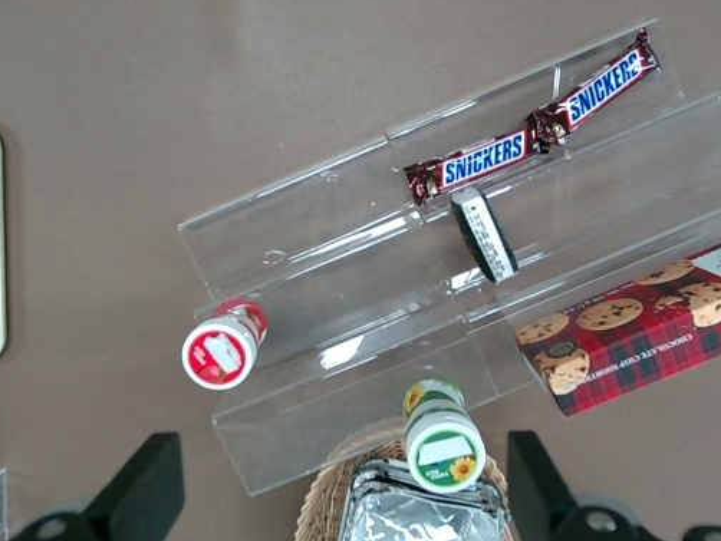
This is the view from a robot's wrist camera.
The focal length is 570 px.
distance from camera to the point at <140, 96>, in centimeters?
55.7

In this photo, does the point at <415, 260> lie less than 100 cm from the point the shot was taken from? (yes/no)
yes

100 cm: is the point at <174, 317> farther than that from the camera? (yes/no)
no

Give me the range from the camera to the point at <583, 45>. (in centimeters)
53.8

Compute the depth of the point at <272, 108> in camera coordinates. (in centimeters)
55.7

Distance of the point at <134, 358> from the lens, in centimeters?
61.1

